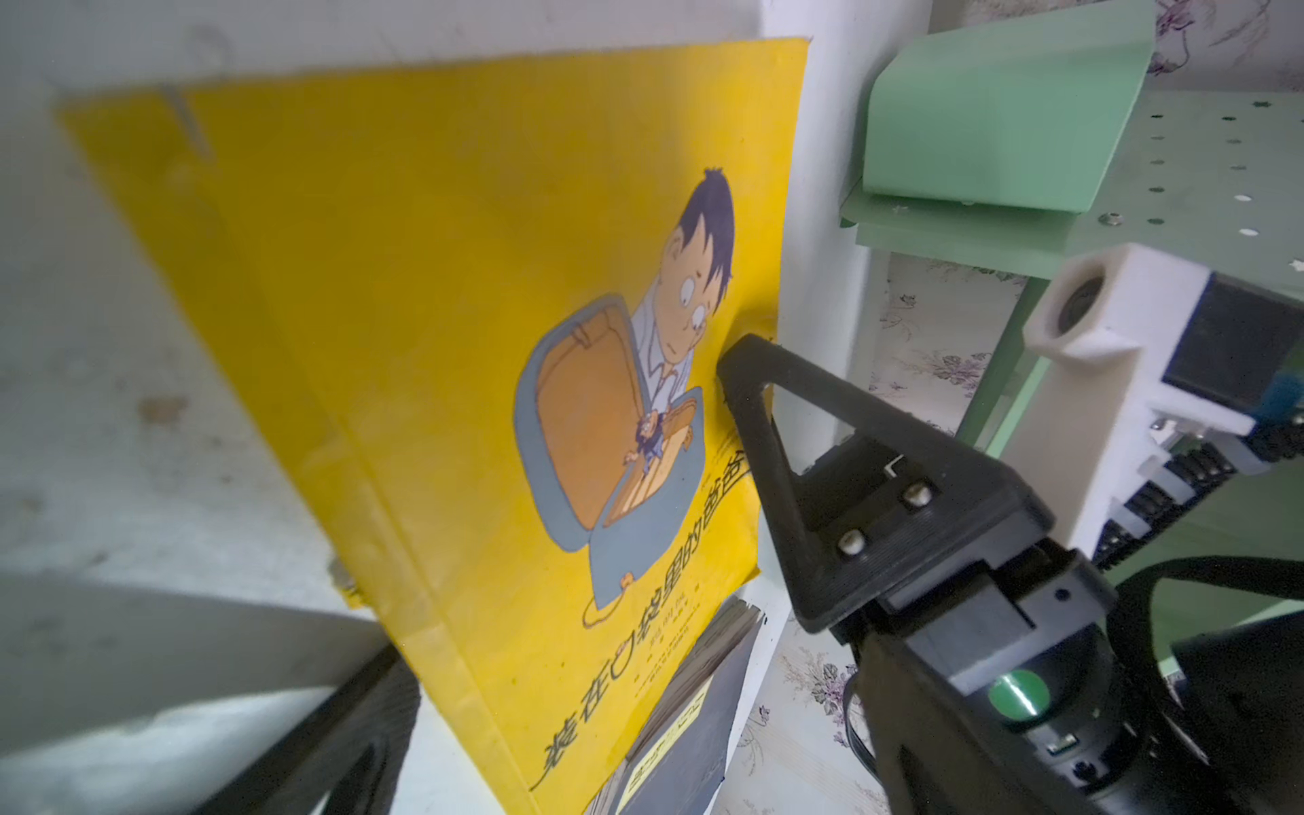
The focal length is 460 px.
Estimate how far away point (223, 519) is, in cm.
6.2
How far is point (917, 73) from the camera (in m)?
0.212
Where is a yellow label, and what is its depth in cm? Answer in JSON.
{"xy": [699, 697], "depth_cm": 28.0}
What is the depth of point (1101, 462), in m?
0.129
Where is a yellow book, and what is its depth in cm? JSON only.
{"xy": [468, 259], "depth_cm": 7.3}
